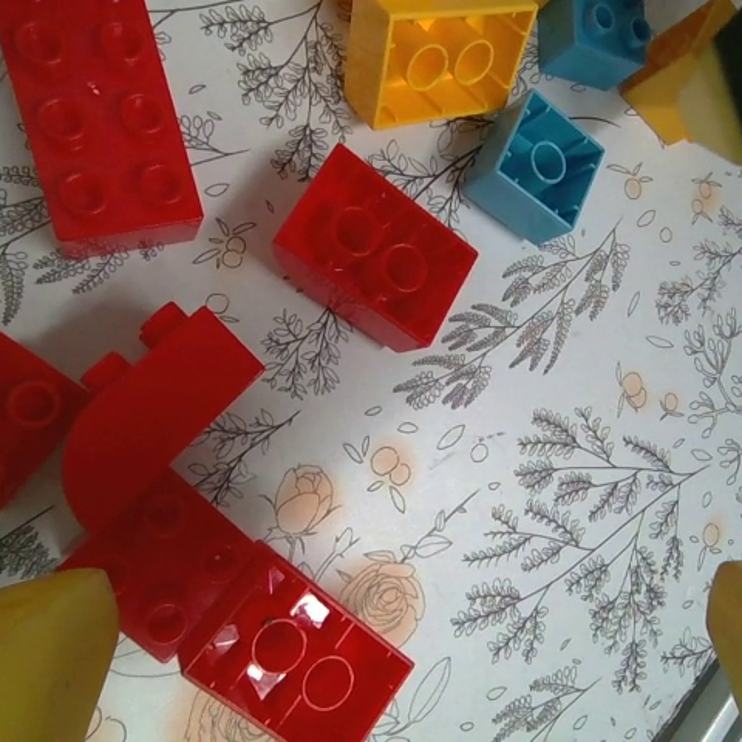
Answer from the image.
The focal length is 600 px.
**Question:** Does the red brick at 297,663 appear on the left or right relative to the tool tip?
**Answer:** left

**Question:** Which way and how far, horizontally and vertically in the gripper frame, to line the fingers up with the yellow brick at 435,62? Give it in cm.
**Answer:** 0.7 cm right / 7.7 cm up

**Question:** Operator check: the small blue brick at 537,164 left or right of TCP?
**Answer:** right

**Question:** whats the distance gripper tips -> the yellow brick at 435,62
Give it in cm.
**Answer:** ~14.0 cm

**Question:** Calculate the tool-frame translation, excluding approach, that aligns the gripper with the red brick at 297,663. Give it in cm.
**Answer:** 2.6 cm left / 5.1 cm down

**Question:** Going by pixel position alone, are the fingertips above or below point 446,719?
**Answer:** above

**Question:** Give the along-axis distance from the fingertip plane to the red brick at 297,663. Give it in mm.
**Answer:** ~27 mm

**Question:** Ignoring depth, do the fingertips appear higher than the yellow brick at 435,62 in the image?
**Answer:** no

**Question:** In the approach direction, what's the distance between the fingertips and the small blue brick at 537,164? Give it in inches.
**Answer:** ~5.0 in

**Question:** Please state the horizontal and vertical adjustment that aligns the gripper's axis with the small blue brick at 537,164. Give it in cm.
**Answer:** 4.0 cm right / 4.8 cm up

